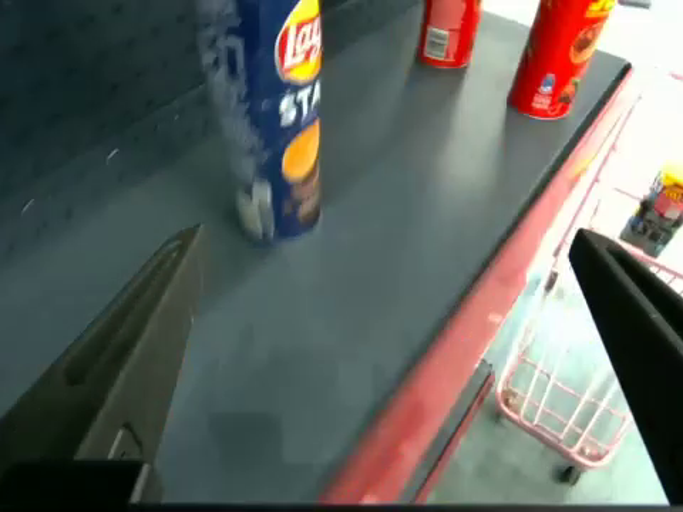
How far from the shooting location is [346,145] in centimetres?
44.6

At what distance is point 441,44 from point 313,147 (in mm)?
291

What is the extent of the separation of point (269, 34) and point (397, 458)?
0.821 feet

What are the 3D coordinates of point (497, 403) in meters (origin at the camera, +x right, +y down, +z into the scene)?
(0.387, 0.367, 1.121)

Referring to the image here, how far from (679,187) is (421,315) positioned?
51.1 cm

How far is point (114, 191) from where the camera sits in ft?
1.341

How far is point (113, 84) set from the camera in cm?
37.0

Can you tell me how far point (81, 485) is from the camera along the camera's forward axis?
61 millimetres

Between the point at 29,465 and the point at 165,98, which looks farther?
the point at 165,98

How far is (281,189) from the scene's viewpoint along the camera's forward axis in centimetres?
32.9

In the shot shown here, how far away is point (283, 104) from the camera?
28.0 centimetres

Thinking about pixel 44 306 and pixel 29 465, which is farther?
pixel 44 306

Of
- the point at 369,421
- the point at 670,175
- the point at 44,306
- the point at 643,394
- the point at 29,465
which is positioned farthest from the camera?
the point at 670,175

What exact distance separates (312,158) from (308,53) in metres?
0.075

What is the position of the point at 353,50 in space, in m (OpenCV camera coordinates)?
(0.016, -0.255, 0.580)

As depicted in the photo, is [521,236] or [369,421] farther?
[521,236]

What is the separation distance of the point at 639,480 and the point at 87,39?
4.687 feet

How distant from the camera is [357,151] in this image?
43.9 centimetres

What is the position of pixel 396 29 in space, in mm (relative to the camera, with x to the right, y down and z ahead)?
(73, -299, 614)

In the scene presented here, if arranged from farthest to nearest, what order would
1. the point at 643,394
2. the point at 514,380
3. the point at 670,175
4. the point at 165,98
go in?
the point at 514,380
the point at 670,175
the point at 165,98
the point at 643,394

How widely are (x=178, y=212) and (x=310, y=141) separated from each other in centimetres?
14.5

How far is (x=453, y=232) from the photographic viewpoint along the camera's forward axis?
365 millimetres

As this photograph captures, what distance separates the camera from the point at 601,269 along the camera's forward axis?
10.8 cm
